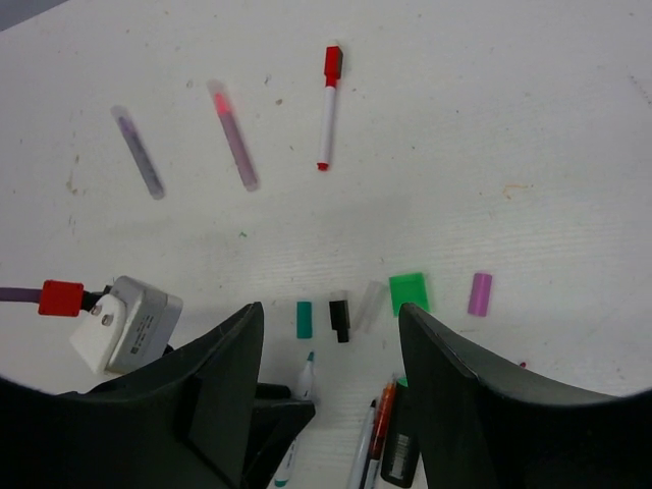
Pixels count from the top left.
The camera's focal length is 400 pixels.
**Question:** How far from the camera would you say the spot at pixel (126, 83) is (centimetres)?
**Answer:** 43.2cm, roughly.

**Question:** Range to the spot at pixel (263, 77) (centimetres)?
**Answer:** Depth: 37.2cm.

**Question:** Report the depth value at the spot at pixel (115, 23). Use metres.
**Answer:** 0.447m or so.

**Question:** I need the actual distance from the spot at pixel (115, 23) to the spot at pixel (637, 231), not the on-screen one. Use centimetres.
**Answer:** Roughly 54.2cm in a straight line.

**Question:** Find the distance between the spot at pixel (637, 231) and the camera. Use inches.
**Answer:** The spot at pixel (637, 231) sits about 10.3in away.

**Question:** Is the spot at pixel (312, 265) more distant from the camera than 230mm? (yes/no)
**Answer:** yes

